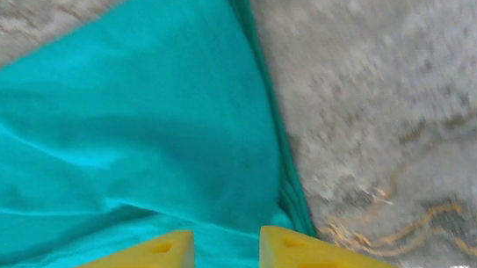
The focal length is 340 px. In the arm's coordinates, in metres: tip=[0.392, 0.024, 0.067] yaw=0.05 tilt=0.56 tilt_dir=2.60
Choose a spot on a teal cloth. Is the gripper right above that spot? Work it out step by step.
Teal cloth: at (135, 131)
Spot straight below the gripper: (280, 189)
Offset right in the image ≈ -0.068 m
Offset up in the image ≈ 0.019 m
Image right, in the arm's axes = (cos(yaw), sin(yaw)) = (cos(0.05), sin(0.05)) = (0.999, 0.050)
Image up, in the arm's axes = (-sin(yaw), cos(yaw)) = (-0.050, 0.999)
Move = offset right × image right + offset up × image up = -0.068 × (0.999, 0.050) + 0.019 × (-0.050, 0.999) = (-0.069, 0.016) m
Target = tip + move = (0.392, 0.024) + (-0.069, 0.016) = (0.323, 0.040) m
Length of the move = √((-0.069)² + 0.016²) = 0.071 m
Lined up (within 0.02 m)? 0.071 ≥ 0.02, so no
